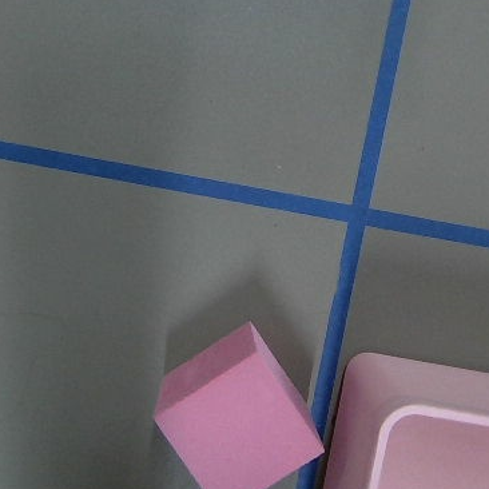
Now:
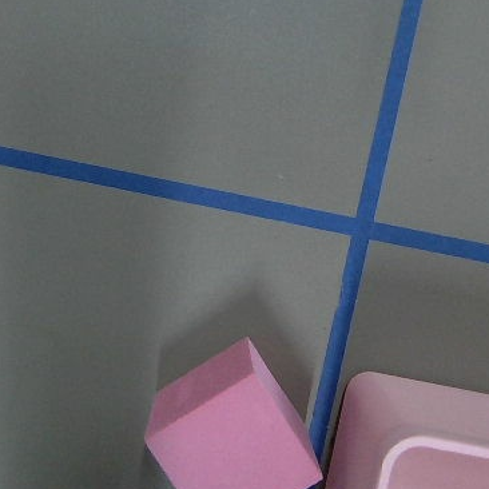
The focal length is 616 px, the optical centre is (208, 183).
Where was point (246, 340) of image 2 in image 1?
[248, 324]
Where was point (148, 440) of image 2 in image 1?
[157, 417]
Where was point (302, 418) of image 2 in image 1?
[304, 397]
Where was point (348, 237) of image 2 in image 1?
[344, 223]
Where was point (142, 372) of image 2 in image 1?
[149, 357]
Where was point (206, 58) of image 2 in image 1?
[205, 54]
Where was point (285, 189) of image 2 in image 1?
[283, 178]
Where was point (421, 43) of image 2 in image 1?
[411, 36]
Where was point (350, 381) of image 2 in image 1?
[349, 361]
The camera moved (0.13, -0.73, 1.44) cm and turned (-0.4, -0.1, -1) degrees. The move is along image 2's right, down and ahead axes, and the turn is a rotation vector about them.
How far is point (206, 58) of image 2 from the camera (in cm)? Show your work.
Same point in image 1: (205, 54)
Lens distortion: small
Without the rotation = (205, 54) rotated by (0.4, 0.1, 1) degrees = (208, 49)
Parallax in y = 49 - 58 = -9 px, too small to triangulate
Depth by eye ~ 33.5 cm
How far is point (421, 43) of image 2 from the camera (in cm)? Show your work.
Same point in image 1: (411, 36)
Lens distortion: small
Without the rotation = (411, 36) rotated by (0.4, 0.1, 1) degrees = (415, 35)
Parallax in y = 35 - 43 = -8 px, too small to triangulate
Depth by eye ~ 33.3 cm
